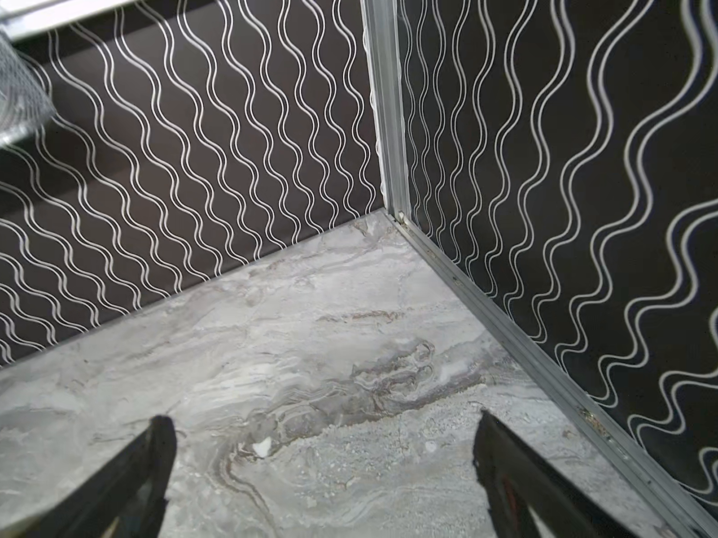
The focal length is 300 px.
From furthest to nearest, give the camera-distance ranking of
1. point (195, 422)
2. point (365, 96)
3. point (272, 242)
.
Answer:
point (272, 242), point (365, 96), point (195, 422)

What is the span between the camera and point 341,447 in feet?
1.046

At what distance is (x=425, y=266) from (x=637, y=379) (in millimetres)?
249

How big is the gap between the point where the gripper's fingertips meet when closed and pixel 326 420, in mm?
270

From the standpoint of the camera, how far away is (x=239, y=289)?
51.3 centimetres

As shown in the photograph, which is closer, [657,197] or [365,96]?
[657,197]

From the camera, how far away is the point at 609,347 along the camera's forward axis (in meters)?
0.310

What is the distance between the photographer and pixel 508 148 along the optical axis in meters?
0.323

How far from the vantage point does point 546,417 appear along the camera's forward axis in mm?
313

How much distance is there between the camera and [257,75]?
0.428 m

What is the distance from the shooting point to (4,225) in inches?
15.81

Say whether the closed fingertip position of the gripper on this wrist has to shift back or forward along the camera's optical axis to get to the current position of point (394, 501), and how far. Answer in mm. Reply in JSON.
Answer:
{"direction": "forward", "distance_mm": 188}

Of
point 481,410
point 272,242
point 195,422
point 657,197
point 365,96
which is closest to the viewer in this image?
point 657,197

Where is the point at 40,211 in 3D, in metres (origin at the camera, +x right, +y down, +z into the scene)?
(-0.488, -0.082, 0.411)

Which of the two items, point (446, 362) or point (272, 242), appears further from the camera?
point (272, 242)

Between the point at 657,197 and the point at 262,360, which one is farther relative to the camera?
the point at 262,360

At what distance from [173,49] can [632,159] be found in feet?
1.653

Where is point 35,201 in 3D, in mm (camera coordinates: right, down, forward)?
(-486, -95, 402)

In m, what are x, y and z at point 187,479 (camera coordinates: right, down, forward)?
(-0.188, 0.215, 0.317)

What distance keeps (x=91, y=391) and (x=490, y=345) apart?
55.5 centimetres

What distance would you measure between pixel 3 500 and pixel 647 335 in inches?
27.22

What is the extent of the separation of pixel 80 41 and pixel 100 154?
134 mm

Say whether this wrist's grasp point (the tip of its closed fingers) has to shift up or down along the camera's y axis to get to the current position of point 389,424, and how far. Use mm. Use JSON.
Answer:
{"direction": "down", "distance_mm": 106}

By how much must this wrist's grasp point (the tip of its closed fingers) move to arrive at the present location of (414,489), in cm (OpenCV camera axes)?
(6.0, 14.0, 19.3)

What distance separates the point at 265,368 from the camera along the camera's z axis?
0.396m

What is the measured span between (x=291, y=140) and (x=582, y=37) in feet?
1.277

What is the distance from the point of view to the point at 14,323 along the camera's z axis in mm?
478
